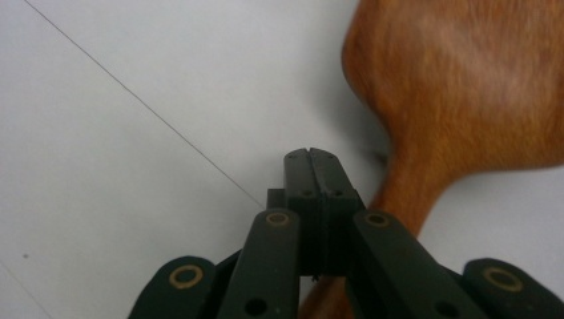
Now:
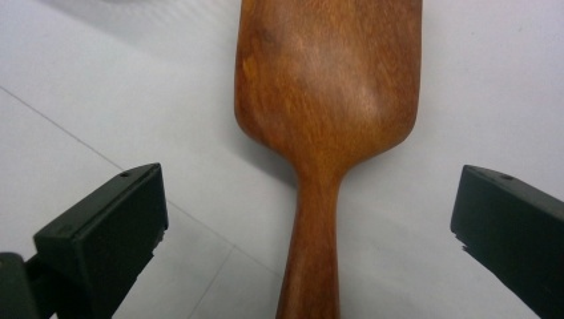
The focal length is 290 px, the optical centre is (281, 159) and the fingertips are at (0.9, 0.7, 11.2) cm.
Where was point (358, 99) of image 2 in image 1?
[533, 84]
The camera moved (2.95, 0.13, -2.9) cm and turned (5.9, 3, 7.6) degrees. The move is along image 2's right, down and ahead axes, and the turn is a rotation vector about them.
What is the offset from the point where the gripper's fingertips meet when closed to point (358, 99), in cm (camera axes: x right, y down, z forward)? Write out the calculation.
Same point in image 1: (533, 84)
Lens distortion: small
Without the rotation = (533, 84) rotated by (-5.9, -3, -7.6) degrees = (492, 88)
Shift in x = 492 - 358 = 134 px
Pixels from centre = 492 - 281 = 211 px
Depth = (focal length · move right - pixels from centre · move ahead) / shift = (290 · 2.95 - 211 · (-2.9)) / 134 = (855.5 - (-611.9)) / 134 = 1467.4 / 134 = 11.0 cm
Right of the camera = (x - centre x) · depth / focal length = (358 - 281) · 11.0 / 290 = 2.9 cm
Down from the camera = (y - centre y) · depth / focal length = (99 - 159) · 11.0 / 290 = -2.3 cm
From the fingertips = (right, down, depth) - fingertips = (2.9, -2.3, 11.0) - (0.9, 0.7, 11.2) = (2.0, -3.0, -0.2) cm
Between the fingers? no
